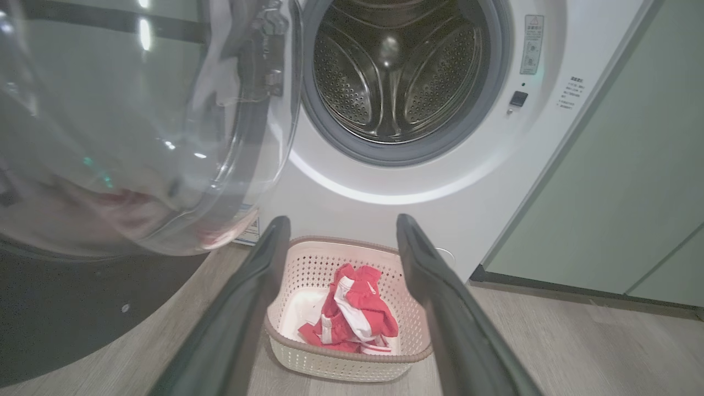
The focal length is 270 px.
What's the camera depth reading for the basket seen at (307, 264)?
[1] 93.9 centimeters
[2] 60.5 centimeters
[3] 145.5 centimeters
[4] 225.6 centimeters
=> 2
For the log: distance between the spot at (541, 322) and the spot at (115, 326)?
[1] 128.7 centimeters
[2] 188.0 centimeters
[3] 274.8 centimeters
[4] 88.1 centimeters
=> 4
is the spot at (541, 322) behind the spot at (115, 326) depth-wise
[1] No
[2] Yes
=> 2
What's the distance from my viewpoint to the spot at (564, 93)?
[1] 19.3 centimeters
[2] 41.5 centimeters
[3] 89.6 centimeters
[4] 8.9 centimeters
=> 2
